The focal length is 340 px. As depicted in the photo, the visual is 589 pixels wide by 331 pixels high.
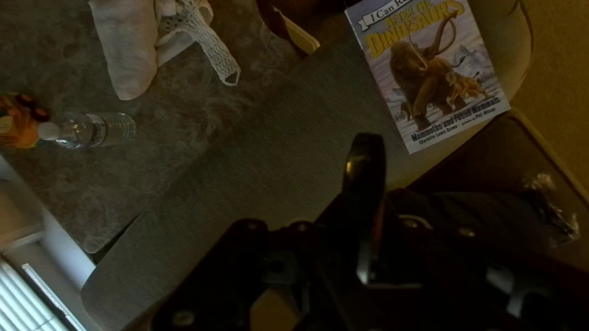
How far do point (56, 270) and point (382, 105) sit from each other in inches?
31.52

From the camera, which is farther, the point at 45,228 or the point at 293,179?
the point at 45,228

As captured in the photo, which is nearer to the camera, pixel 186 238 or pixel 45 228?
pixel 186 238

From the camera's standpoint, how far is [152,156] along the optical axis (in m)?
0.705

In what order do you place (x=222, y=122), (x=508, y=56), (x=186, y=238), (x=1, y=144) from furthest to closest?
1. (x=1, y=144)
2. (x=222, y=122)
3. (x=186, y=238)
4. (x=508, y=56)

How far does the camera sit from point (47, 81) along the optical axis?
28.37 inches

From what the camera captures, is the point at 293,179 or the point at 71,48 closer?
the point at 293,179

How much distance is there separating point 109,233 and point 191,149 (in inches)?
10.90

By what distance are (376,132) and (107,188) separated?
0.583 metres

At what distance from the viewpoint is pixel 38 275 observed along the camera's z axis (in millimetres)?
742

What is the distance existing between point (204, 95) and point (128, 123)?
0.171 m

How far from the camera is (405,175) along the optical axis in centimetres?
53.9

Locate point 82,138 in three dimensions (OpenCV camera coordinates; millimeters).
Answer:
(-363, -50, 572)

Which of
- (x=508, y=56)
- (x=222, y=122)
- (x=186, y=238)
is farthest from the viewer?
(x=222, y=122)

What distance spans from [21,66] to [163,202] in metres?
0.481

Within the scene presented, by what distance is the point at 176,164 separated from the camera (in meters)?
0.695

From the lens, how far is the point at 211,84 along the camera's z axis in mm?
667

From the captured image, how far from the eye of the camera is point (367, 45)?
0.490 m

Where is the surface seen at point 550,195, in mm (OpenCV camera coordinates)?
(505, 55, 673)

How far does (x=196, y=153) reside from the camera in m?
0.685

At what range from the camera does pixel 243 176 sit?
0.532 meters

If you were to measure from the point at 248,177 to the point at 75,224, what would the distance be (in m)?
0.492

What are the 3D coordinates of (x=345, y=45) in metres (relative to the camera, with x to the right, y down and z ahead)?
(0.072, -0.184, 0.505)
